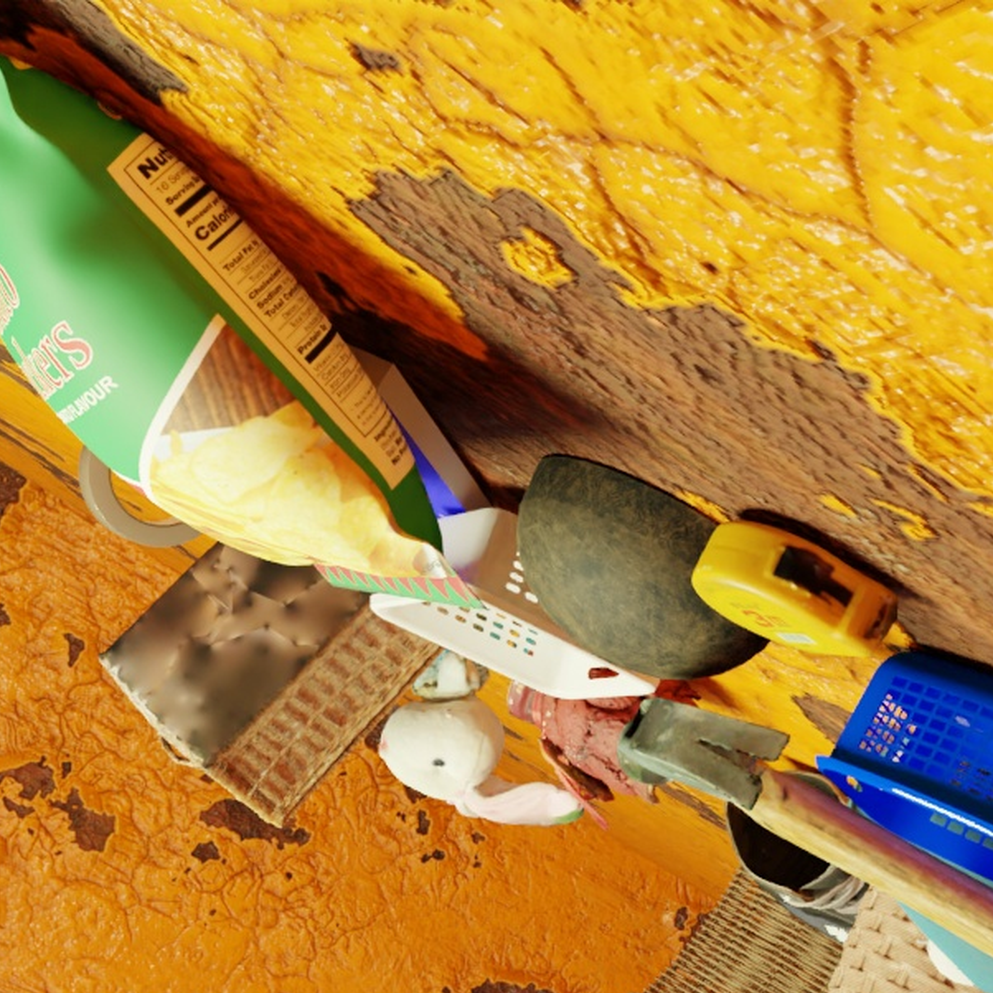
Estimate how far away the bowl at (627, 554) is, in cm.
62.1
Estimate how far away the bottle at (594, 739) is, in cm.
89.8
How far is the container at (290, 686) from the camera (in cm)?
90.5
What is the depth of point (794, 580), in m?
0.523
